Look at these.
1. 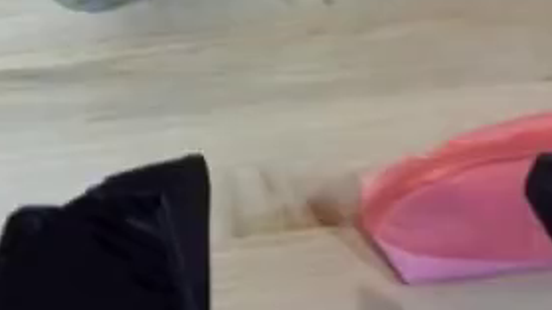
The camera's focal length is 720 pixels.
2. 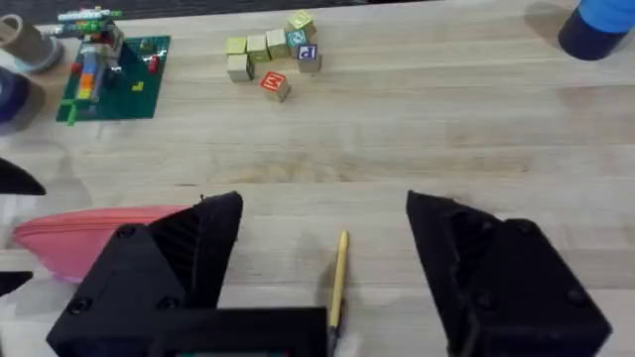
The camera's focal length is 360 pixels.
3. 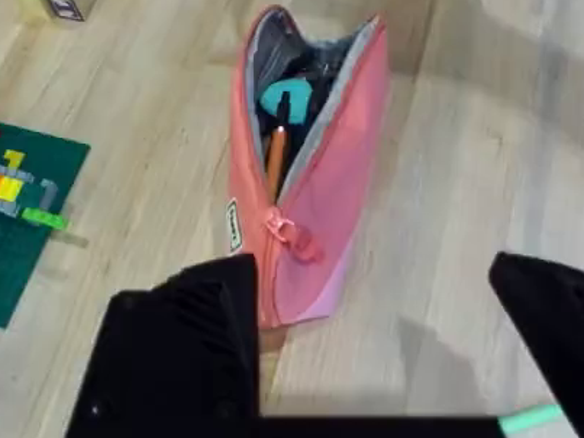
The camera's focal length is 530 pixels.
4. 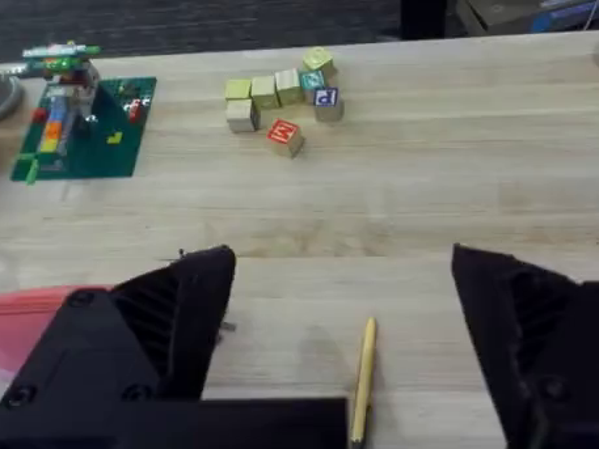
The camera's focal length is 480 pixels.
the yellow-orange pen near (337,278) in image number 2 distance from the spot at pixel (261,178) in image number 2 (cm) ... 17
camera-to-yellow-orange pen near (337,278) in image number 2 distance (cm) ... 44
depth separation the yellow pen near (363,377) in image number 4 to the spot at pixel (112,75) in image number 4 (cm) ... 25
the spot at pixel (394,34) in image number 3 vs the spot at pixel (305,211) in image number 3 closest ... spot at pixel (305,211) in image number 3
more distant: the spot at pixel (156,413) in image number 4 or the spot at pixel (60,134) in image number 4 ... spot at pixel (60,134) in image number 4
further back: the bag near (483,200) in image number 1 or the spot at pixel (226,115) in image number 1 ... spot at pixel (226,115) in image number 1
